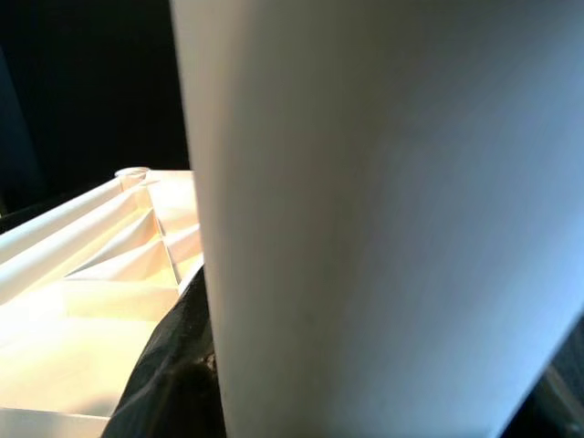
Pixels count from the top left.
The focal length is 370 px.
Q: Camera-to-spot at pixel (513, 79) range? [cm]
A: Approx. 4.4 centimeters.
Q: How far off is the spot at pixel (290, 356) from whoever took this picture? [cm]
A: Approx. 6.1 centimeters.
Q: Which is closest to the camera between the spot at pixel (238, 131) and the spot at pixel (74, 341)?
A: The spot at pixel (238, 131).
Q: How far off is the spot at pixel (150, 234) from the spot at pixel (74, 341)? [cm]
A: Approx. 14.3 centimeters.
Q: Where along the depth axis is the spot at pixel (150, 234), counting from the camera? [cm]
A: Approx. 35.8 centimeters.
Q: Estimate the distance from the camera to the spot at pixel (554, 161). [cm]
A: Approx. 4.7 centimeters.
